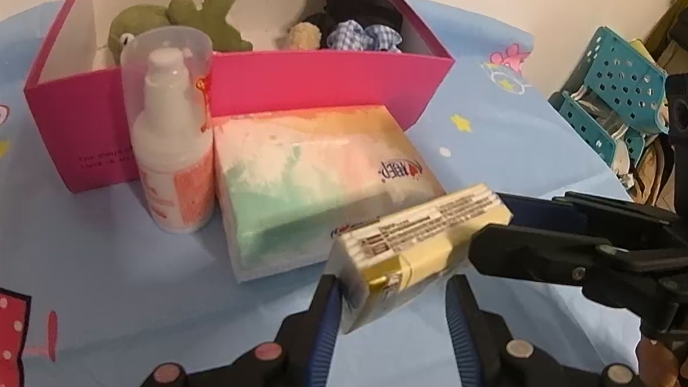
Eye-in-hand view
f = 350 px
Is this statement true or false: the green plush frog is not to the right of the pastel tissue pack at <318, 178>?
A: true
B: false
A: true
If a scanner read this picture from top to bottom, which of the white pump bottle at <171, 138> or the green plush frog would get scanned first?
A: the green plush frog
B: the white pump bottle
A: the green plush frog
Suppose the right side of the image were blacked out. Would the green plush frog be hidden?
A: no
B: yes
A: no
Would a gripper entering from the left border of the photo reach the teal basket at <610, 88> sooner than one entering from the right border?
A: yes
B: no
B: no
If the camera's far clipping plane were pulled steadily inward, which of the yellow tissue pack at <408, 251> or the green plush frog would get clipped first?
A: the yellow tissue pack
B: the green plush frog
B: the green plush frog
